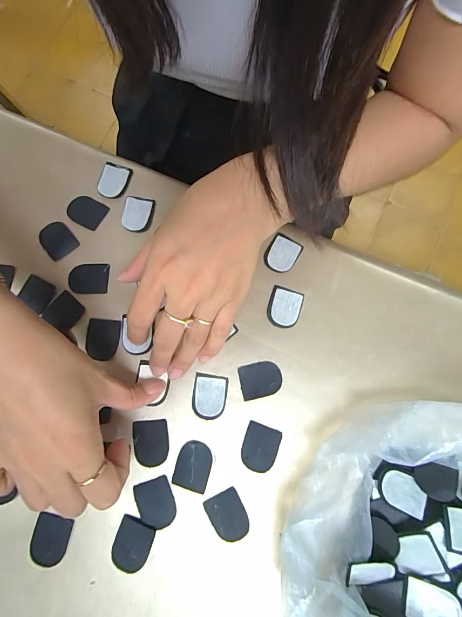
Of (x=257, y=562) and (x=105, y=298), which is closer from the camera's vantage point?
(x=257, y=562)

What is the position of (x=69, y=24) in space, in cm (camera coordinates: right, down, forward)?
(-72.9, -128.4, 144.1)

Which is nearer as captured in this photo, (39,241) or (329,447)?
(329,447)

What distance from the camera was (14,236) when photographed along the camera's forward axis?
0.287 metres

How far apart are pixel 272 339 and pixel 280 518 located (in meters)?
0.136

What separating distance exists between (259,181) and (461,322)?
21.4 centimetres

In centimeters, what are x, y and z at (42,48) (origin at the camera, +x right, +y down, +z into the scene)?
(-81.8, -112.7, 138.0)

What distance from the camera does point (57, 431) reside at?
0.594ft

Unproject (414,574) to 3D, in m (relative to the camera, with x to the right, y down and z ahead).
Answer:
(0.122, 0.176, 0.211)

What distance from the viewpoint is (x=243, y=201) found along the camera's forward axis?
0.205 m

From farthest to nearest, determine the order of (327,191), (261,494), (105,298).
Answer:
(105,298) → (261,494) → (327,191)

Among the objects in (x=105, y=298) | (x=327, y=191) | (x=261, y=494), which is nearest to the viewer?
(x=327, y=191)

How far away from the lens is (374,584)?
8.62 inches

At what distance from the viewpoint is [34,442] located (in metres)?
0.181

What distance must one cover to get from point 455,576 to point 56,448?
0.869ft

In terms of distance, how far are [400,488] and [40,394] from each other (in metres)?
0.249

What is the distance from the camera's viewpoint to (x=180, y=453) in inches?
9.87

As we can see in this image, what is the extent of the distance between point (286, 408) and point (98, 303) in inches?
7.14

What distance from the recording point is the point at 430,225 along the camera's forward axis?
1.053 meters

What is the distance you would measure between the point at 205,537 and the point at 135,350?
15.2cm

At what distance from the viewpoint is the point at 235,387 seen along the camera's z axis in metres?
0.261

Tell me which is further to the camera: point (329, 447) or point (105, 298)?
point (105, 298)

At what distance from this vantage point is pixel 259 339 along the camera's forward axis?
0.883 ft
